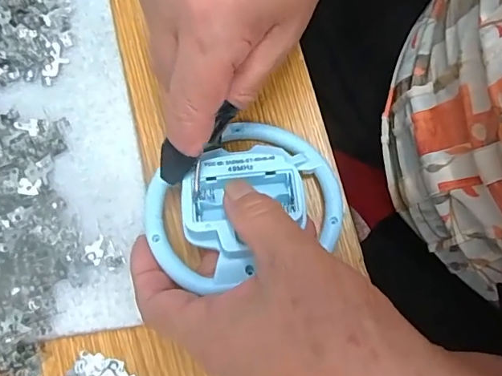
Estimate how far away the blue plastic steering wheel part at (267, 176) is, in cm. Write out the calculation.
Endpoints: (146, 241), (334, 172)
True span ≈ 10.6 cm
Span in the image = √((334 − 146)² + (241 − 172)²) = 200 px
Focal length ≈ 460 px
Depth = focal length × true span ÷ span in the image = 460 × 10.6 ÷ 200 = 24.4 cm
